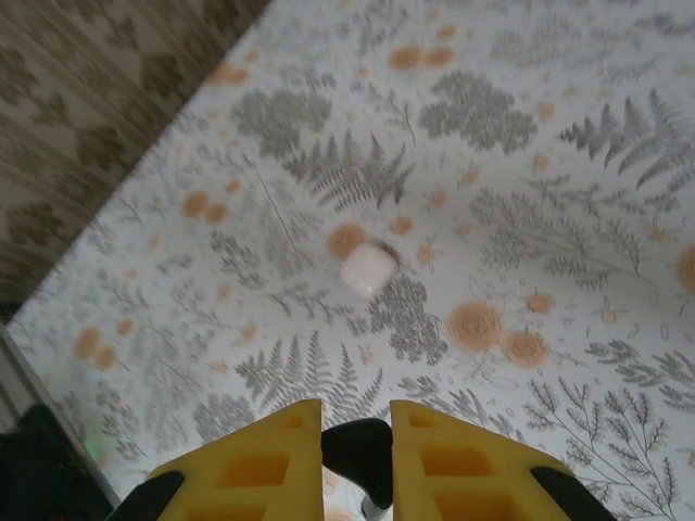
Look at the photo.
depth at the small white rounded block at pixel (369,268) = 14.8 inches
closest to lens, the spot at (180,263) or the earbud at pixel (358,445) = The earbud at pixel (358,445)
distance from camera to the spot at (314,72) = 21.3 inches
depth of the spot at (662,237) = 12.6 inches
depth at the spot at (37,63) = 20.4 inches
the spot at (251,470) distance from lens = 2.8 inches
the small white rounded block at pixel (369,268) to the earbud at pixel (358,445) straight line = 11.6 inches
